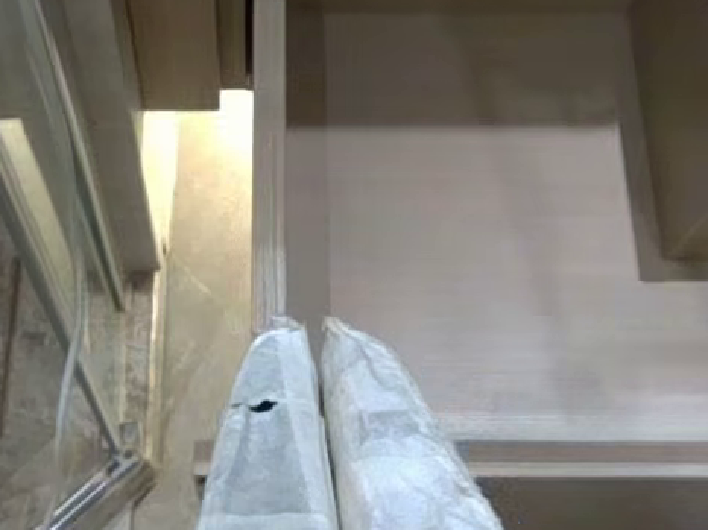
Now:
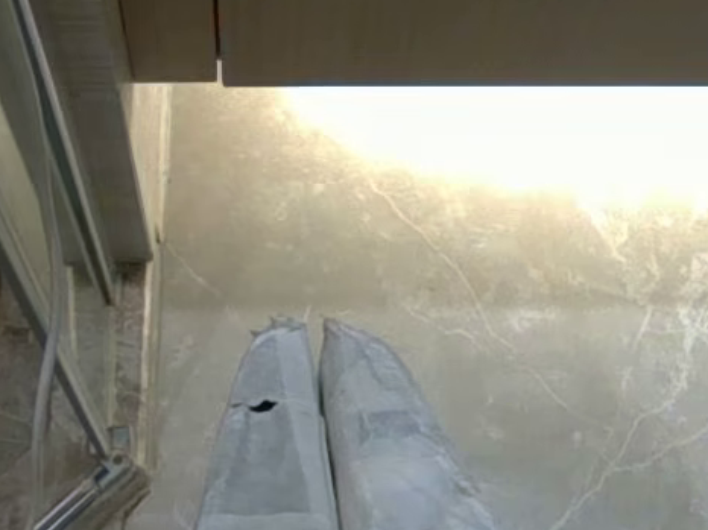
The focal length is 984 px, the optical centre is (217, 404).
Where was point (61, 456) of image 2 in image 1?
[76, 450]
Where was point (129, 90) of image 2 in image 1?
[140, 117]
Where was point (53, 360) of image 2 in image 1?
[75, 363]
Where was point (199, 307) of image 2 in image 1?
[202, 313]
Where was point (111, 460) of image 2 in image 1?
[122, 455]
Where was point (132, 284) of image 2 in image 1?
[141, 292]
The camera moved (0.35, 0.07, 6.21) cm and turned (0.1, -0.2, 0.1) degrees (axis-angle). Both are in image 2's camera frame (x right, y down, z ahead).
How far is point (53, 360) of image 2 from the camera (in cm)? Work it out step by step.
Match in image 1: (75, 363)
Lens distortion: small
With the camera's turn undone = (75, 363) rotated by (-0.1, 0.2, -0.1) degrees = (78, 365)
Disparity in x = 78 − 53 = 25 px
Pixels from centre = 78 − 217 = -139 px
Depth = (focal length × move right − pixels from centre × move ahead) ÷ disparity = (984 × 0.35 − (-139) × 6.21) ÷ 25 = (344.4 − (-863.19)) ÷ 25 = 1207.59 ÷ 25 = 48.3 cm
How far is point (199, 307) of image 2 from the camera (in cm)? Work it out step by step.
Match in image 1: (202, 313)
Lens distortion: small
With the camera's turn undone = (202, 313) rotated by (-0.1, 0.2, -0.1) degrees = (205, 315)
Disparity in y = 315 − 307 = 8 px, too small to triangulate
Depth ≈ 75.1 cm
